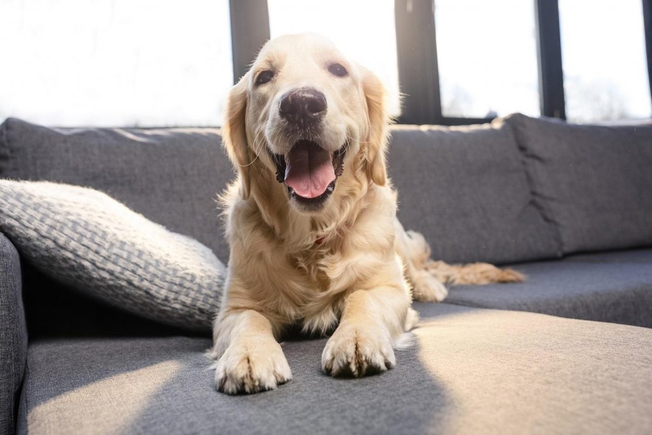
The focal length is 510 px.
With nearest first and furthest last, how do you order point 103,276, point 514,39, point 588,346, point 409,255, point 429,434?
point 429,434
point 588,346
point 103,276
point 409,255
point 514,39

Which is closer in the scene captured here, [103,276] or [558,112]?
[103,276]

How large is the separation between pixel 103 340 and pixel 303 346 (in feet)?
2.06

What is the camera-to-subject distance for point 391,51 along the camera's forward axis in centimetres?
367

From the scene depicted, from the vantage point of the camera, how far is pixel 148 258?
4.68 ft

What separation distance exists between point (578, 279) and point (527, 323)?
0.86 m

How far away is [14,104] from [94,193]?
1314 mm

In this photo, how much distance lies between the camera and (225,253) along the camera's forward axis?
7.14ft

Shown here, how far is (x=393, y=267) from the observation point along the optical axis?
5.09ft

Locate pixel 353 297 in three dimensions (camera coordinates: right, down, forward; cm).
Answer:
(7, 21, 135)

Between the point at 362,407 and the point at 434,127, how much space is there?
7.93 feet

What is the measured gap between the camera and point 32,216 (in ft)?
4.30

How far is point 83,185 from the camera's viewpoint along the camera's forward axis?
80.4 inches

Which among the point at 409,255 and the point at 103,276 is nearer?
the point at 103,276

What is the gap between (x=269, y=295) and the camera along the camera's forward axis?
1462mm

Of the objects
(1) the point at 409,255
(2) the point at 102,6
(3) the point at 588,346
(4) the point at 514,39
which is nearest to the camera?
(3) the point at 588,346

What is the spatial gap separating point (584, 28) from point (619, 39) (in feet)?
1.67

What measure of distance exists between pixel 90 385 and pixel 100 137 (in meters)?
1.39

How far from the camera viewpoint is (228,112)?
5.59ft

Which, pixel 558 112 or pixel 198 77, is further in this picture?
pixel 558 112

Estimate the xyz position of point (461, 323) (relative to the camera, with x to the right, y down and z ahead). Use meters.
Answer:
(0.38, 0.30, 1.45)

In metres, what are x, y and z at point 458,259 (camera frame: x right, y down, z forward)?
(0.68, 0.22, 2.65)

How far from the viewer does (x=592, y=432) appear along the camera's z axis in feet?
2.15
